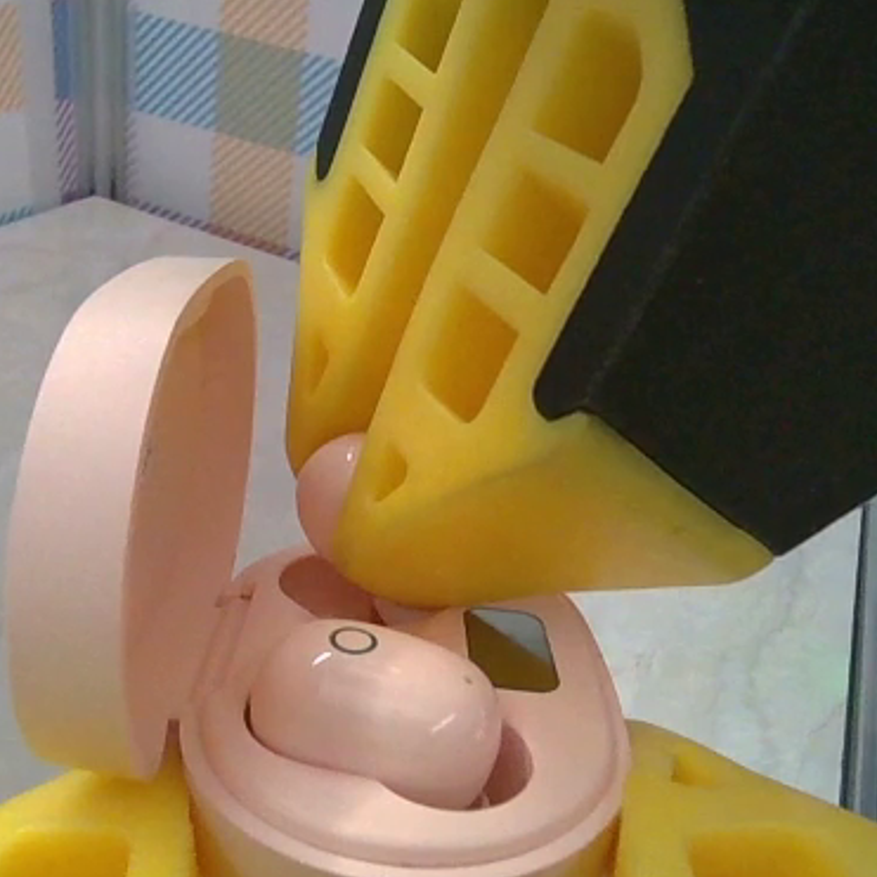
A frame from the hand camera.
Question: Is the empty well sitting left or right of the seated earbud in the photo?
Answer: right

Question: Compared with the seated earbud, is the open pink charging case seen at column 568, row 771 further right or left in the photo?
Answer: right

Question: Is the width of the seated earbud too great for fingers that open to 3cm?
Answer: nope

